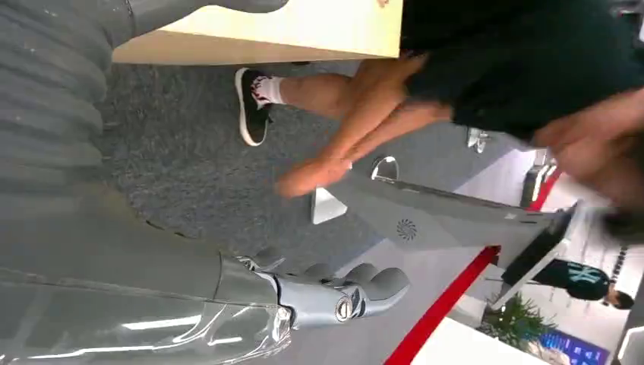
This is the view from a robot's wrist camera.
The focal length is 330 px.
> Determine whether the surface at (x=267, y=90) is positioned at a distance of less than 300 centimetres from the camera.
Yes
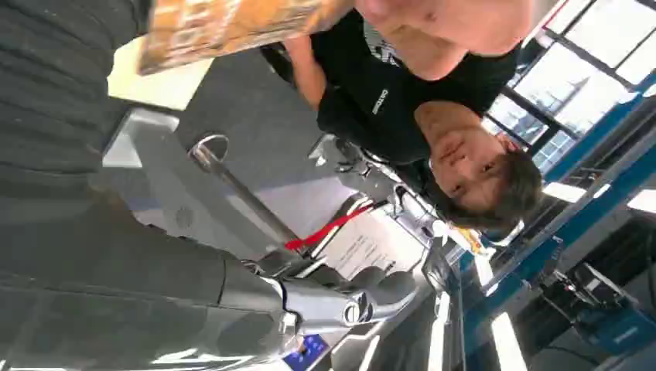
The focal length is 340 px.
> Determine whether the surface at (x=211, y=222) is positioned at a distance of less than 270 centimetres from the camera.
Yes
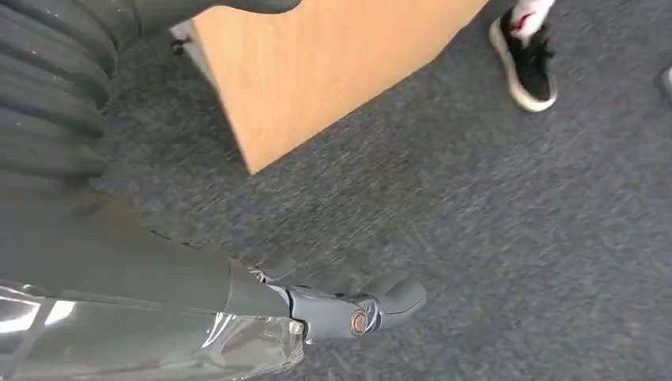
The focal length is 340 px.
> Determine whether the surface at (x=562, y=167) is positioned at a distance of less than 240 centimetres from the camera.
Yes
